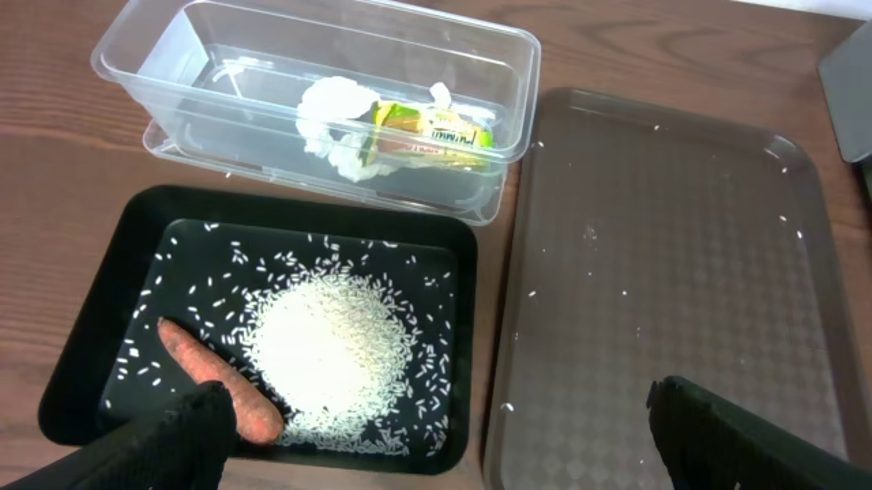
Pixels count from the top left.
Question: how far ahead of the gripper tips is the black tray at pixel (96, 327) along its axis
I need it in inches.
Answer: Still 7.2 inches.

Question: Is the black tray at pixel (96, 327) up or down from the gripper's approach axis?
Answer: You'd move down.

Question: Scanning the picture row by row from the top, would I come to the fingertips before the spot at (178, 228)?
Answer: No.

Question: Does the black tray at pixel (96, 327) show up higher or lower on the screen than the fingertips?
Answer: The black tray at pixel (96, 327) is higher in the photo.

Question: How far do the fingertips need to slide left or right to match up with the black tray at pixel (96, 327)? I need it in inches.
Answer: From here, 9.6 inches to the left.

